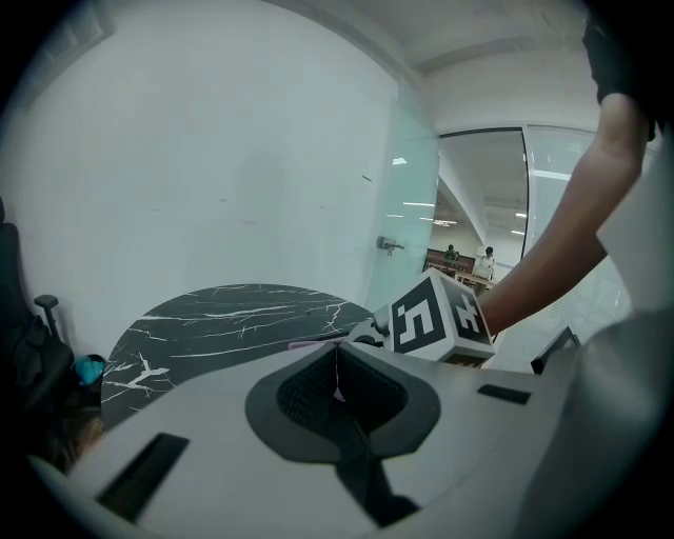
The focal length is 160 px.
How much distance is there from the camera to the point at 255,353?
0.309 m

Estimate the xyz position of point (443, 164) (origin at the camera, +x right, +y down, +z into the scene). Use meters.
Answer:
(1.584, -1.514, 1.830)

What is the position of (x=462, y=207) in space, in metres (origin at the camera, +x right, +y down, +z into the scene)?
(2.545, -1.198, 2.585)

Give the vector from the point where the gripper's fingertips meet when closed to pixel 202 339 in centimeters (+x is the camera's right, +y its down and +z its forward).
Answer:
(-32.4, 11.8, 18.2)

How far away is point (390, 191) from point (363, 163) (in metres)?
0.285

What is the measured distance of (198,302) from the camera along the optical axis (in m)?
0.426

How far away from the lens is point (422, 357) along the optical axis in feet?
0.292

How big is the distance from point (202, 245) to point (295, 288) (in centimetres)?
45.3

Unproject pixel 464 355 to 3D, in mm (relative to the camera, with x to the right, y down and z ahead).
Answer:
(82, 56, 77)

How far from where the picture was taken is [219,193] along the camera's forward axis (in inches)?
21.23

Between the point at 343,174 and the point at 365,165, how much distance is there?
0.197m

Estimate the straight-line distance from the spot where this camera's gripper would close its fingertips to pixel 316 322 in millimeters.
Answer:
411

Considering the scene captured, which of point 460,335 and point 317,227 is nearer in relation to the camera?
point 460,335

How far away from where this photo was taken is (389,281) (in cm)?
120.7

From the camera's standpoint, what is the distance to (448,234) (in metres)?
4.087

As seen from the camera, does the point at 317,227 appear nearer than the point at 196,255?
No

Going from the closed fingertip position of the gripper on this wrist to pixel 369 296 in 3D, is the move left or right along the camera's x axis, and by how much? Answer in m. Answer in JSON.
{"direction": "right", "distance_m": 0.231}

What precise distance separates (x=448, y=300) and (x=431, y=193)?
5.499 feet

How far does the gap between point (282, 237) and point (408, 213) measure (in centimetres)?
100.0

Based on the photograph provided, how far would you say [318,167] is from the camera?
75.8cm

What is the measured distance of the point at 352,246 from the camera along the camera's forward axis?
3.229ft

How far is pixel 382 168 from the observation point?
0.986 meters

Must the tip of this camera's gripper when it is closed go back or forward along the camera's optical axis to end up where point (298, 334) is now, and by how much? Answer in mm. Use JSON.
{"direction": "forward", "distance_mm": 305}

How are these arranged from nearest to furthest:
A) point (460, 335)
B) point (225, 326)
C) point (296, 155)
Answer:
point (460, 335) < point (225, 326) < point (296, 155)

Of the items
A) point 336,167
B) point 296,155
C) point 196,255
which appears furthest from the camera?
point 336,167

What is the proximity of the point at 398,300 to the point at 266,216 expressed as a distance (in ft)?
2.324

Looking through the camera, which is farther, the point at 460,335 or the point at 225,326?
the point at 225,326
